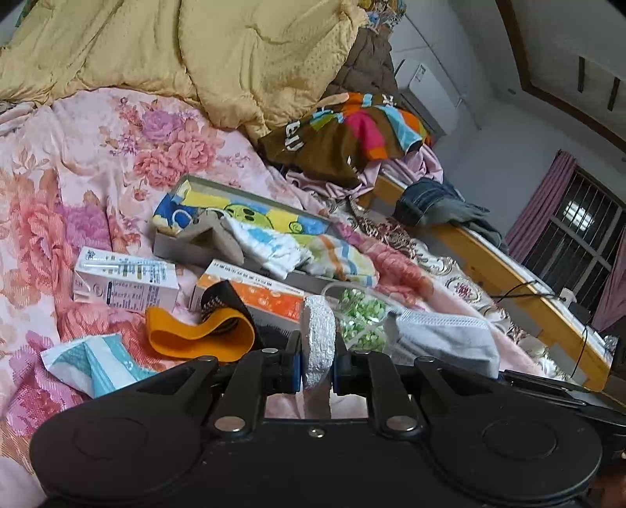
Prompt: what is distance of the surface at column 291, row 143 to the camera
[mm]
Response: 836 mm

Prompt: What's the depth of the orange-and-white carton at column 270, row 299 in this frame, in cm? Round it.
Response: 34 cm

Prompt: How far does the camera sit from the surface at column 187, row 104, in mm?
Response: 689 mm

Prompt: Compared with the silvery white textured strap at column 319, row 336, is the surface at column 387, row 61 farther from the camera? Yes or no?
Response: Yes

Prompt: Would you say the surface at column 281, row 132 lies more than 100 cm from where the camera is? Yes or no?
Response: No

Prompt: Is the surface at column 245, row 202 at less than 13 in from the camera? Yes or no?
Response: No

